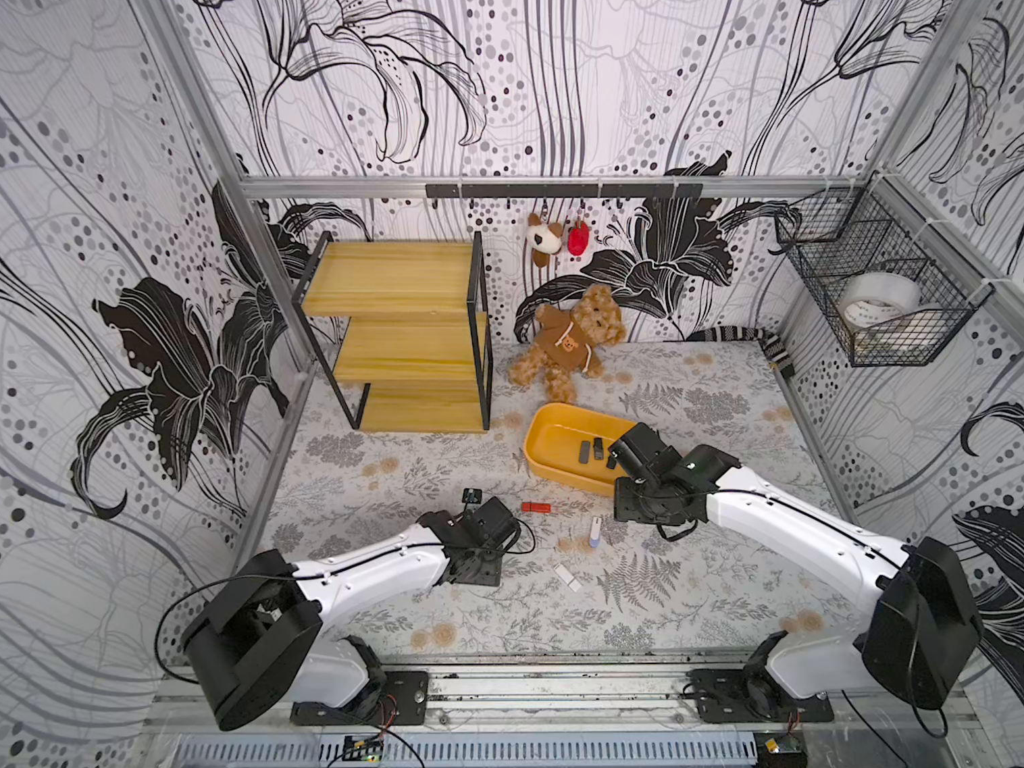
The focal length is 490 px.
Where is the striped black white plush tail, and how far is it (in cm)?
(768, 340), 123.4 cm
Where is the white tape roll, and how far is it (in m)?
(866, 300), 0.794 m
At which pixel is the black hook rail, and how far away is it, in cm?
(431, 190), 92.1 cm
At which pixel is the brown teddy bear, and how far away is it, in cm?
(571, 342), 112.2 cm
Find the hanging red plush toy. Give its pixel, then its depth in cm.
(579, 236), 95.9 cm
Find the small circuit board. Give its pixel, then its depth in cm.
(372, 750), 74.0 cm
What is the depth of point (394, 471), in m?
1.021
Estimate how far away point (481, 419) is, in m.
1.036
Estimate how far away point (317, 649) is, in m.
0.561
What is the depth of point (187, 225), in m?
0.816
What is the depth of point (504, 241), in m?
1.056
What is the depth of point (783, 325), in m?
1.216
